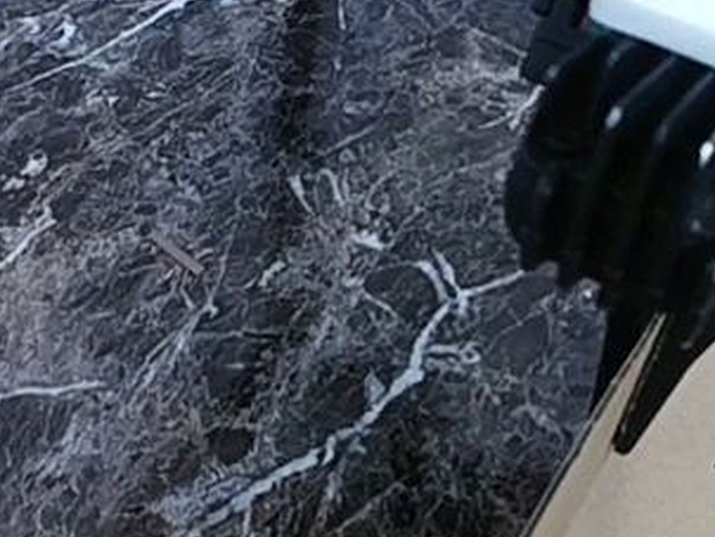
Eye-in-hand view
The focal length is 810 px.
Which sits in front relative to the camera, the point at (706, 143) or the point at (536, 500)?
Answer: the point at (706, 143)
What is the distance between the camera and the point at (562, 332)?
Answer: 338 mm
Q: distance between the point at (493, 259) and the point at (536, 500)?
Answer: 116 mm
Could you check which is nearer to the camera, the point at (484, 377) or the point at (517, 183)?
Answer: the point at (517, 183)
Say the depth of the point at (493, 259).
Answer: 361 mm
